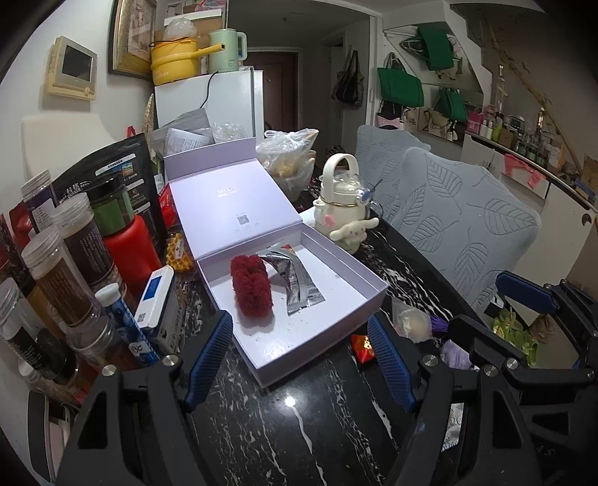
the lilac box at pixel (359,277) camera depth ... 37.0 cm.
pixel (277,55) or the red fuzzy roll at pixel (251,286) in front ... The red fuzzy roll at pixel (251,286).
Distance (pixel (336,267), the red fuzzy roll at pixel (251,286)) ... 17.1 cm.
camera range to the black marble table at pixel (262,430) ... 20.8 cm.
depth reading for the silver pouch at pixel (299,284) ... 35.2 cm.
excess range of pixel (336,267) relative to pixel (271,349) ... 11.8 cm.
